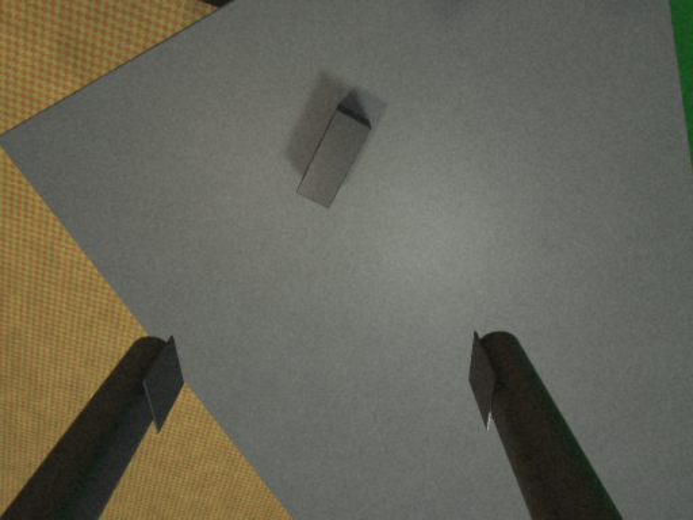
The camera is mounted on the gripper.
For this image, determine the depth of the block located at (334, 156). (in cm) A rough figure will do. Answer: Approximately 39 cm.
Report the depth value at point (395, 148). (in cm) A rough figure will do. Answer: Its depth is about 43 cm.
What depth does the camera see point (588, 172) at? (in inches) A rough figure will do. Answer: Its depth is about 17 in.
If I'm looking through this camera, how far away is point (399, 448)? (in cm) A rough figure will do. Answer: About 61 cm from the camera.
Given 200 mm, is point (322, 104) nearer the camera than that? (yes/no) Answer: No
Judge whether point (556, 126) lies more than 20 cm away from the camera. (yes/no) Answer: Yes
